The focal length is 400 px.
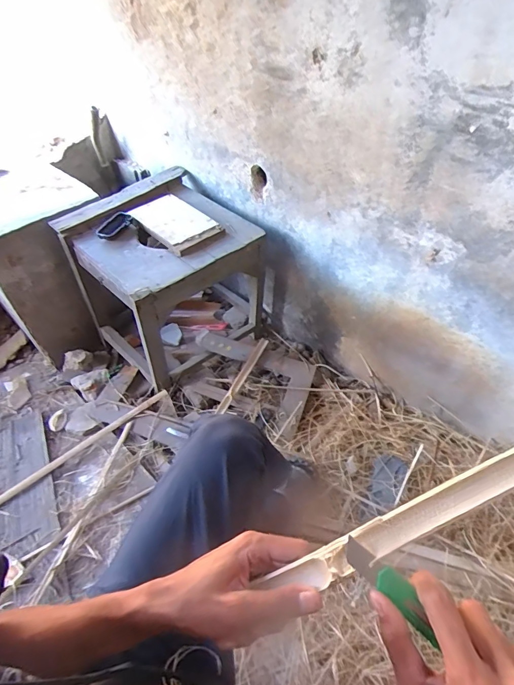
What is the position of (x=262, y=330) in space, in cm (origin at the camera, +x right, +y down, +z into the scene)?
(1.9, -4.3, 138.9)

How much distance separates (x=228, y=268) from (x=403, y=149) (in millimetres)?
509

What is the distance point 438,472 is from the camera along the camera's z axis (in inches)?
39.31

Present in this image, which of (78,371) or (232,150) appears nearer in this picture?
(232,150)

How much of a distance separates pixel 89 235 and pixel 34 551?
81.3 cm

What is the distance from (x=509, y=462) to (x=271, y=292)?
1.125 m

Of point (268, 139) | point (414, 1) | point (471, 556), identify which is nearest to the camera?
point (414, 1)

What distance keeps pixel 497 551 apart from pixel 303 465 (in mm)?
451

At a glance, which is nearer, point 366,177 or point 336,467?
point 366,177

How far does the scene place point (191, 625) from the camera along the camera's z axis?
1.053 feet

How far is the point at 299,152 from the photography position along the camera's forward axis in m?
0.962

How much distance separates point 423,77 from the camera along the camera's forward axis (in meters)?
0.686

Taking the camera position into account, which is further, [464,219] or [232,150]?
[232,150]

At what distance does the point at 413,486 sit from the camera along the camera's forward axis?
951 mm

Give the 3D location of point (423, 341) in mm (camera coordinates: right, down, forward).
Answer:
(421, -3, 1012)

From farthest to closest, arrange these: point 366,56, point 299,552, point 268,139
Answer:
point 268,139 → point 366,56 → point 299,552

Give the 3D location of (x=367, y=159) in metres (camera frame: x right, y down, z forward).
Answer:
(0.234, -0.388, 0.849)

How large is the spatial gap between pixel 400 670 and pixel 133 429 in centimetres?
98.4

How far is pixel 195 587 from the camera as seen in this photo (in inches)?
13.17

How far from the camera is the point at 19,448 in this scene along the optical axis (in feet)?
3.751

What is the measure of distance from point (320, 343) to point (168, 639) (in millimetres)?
958

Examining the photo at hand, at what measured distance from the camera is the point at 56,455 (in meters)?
1.123

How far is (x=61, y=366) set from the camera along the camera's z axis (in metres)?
1.366
